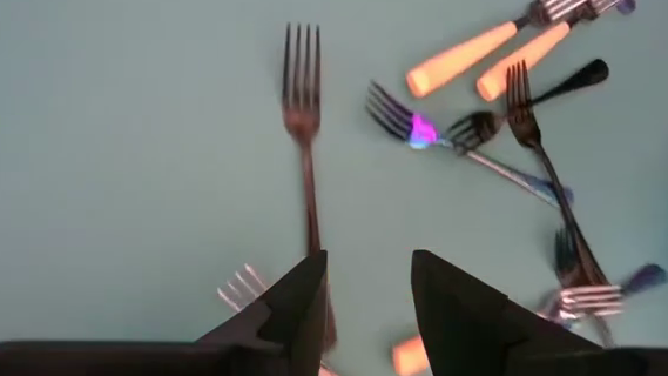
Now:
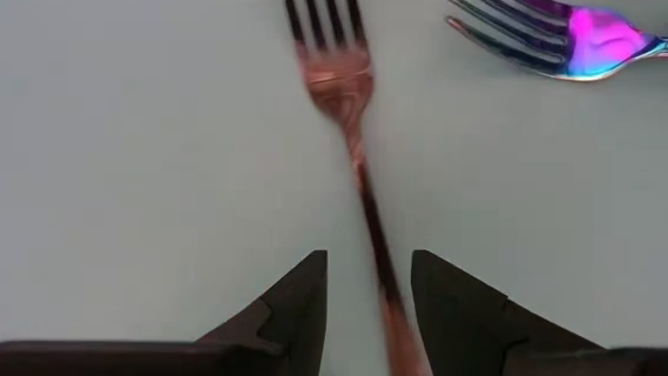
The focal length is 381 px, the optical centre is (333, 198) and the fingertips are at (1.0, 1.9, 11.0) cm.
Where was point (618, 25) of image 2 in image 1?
[430, 125]
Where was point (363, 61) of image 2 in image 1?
[316, 116]
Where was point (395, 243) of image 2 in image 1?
[322, 224]
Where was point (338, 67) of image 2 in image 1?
[304, 116]
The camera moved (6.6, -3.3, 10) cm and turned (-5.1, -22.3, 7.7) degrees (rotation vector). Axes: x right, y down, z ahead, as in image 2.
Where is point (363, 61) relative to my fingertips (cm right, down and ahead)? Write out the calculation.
Match in image 1: (316, 116)
Lens distortion: small
Without the rotation = (316, 116) rotated by (5.1, 22.3, -7.7) degrees = (456, 66)
Disparity in x = 456 - 363 = 93 px
Pixels from centre = 456 - 333 = 123 px
Depth = (focal length * move right - pixels from centre * move ahead) / disparity = (381 * 6.6 - 123 * 10) / 93 = (2514.6 - 1230) / 93 = 1284.6 / 93 = 13.8 cm
Right of the camera = (x - centre x) * depth / focal length = (363 - 333) * 13.8 / 381 = 1.1 cm
Down from the camera = (y - centre y) * depth / focal length = (61 - 198) * 13.8 / 381 = -5.0 cm
Offset = (right, down, depth) - fingertips = (1.1, -5.0, 13.8) - (1.0, 1.9, 11.0) = (0.1, -6.9, 2.8) cm
Between the fingers? no
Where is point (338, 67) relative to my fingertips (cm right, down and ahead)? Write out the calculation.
Match in image 1: (304, 116)
Lens distortion: small
Without the rotation = (304, 116) rotated by (5.1, 22.3, -7.7) degrees = (443, 70)
Disparity in x = 443 - 338 = 105 px
Pixels from centre = 443 - 333 = 110 px
Depth = (focal length * move right - pixels from centre * move ahead) / disparity = (381 * 6.6 - 110 * 10) / 105 = (2514.6 - 1100) / 105 = 1414.6 / 105 = 13.5 cm
Right of the camera = (x - centre x) * depth / focal length = (338 - 333) * 13.5 / 381 = 0.2 cm
Down from the camera = (y - centre y) * depth / focal length = (67 - 198) * 13.5 / 381 = -4.6 cm
Offset = (right, down, depth) - fingertips = (0.2, -4.6, 13.5) - (1.0, 1.9, 11.0) = (-0.8, -6.5, 2.5) cm
Between the fingers? no
